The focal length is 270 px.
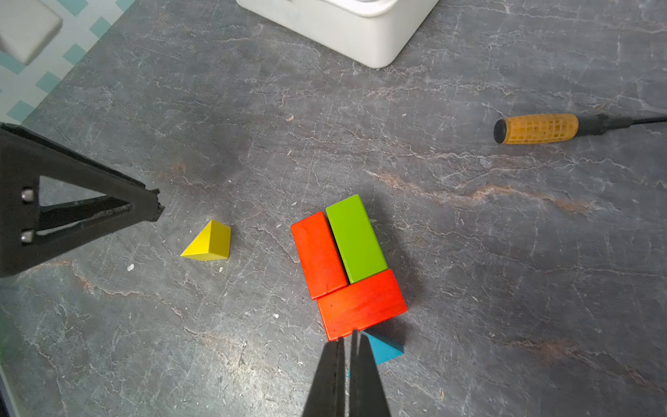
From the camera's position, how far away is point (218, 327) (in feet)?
0.792

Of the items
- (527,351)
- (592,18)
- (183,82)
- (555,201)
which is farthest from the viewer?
(183,82)

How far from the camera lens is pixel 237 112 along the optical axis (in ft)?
1.043

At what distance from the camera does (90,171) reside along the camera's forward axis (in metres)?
0.166

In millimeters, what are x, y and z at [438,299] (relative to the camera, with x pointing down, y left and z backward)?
(66, -82, -206)

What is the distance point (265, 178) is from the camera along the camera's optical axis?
280mm

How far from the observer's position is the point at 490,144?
235 millimetres

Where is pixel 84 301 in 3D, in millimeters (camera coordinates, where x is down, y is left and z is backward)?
(91, 261, -285)

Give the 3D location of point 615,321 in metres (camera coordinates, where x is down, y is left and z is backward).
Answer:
(0.072, -0.192, -0.177)

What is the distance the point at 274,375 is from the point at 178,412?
0.090 m

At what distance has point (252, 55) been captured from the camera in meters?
0.343

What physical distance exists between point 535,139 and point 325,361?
0.231 metres

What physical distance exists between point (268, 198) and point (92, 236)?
134mm

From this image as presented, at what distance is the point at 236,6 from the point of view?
0.383 metres

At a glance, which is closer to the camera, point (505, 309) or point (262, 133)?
point (505, 309)

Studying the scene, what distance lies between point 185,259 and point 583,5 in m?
0.456

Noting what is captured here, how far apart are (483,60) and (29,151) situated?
1.136 feet

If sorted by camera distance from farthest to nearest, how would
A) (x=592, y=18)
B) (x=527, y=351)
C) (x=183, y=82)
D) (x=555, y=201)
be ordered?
(x=183, y=82) → (x=592, y=18) → (x=555, y=201) → (x=527, y=351)

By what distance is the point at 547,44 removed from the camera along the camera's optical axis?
0.827ft

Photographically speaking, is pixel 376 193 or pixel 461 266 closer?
pixel 461 266

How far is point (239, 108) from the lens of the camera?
0.319 metres

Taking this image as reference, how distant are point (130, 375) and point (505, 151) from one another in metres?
0.386
